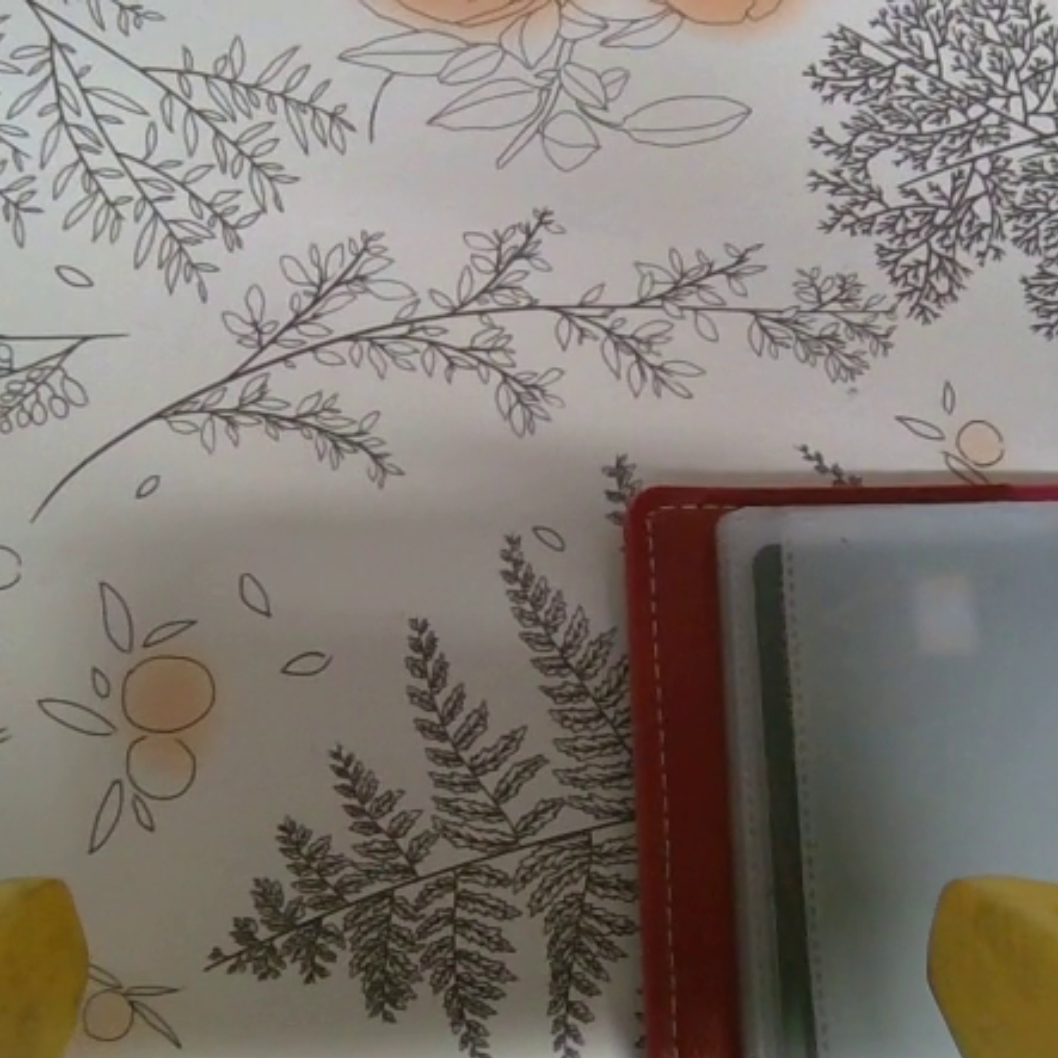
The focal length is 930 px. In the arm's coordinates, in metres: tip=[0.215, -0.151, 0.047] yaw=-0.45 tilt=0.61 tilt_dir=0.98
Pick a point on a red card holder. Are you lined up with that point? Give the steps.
Red card holder: at (672, 524)
Going straight down, the gripper lands at: (514, 859)
Gap right in the picture: about 0.022 m
Gap up in the picture: about 0.046 m
Picture right, in the arm's axes = (cos(yaw), sin(yaw)) = (cos(-0.45), sin(-0.45)) = (0.900, -0.435)
Picture up, in the arm's axes = (-sin(yaw), cos(yaw)) = (0.435, 0.900)
Move = gap right * picture right + gap up * picture up = 0.022 * (0.900, -0.435) + 0.046 * (0.435, 0.900) = (0.040, 0.032) m
New position = tip + move = (0.215, -0.151) + (0.040, 0.032) = (0.255, -0.119) m
Distance to move = sqrt(0.040^2 + 0.032^2) = 0.051 m
Lined up (within 0.02 m)? 0.051 >= 0.02, so no
